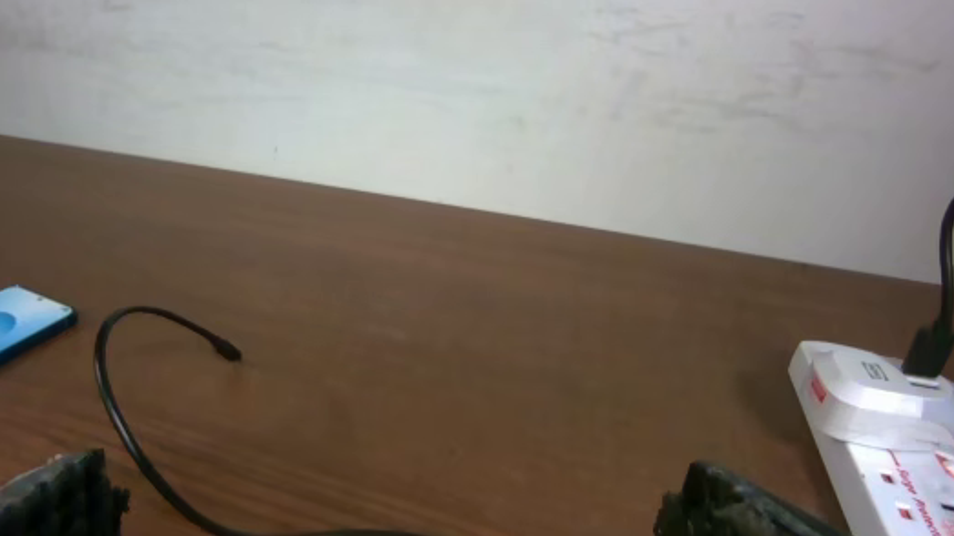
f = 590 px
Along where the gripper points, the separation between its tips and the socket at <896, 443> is 6.8 inches.
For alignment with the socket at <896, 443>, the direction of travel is right.
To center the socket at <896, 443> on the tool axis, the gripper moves 10.2 inches to the right and 5.5 inches down.
